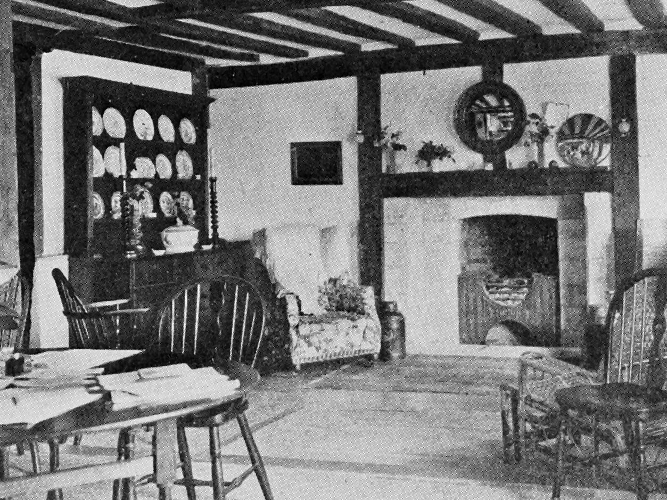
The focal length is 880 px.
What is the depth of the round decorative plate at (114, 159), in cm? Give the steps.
Opposite edges: (113, 145), (116, 177)
Physical size ≈ 24.8 cm
Size in pixels = √((116 − 113)² + (177 − 145)²) = 32 px
Distance from the camera = focal length × physical size ÷ size in pixels = 880 × 24.8 ÷ 32 = 682.0 cm
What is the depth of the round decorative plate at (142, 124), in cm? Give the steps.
Opposite edges: (141, 108), (144, 140)
Physical size ≈ 25.7 cm
Size in pixels = √((144 − 141)² + (140 − 108)²) = 32 px
Distance from the camera = focal length × physical size ÷ size in pixels = 880 × 25.7 ÷ 32 = 706.8 cm
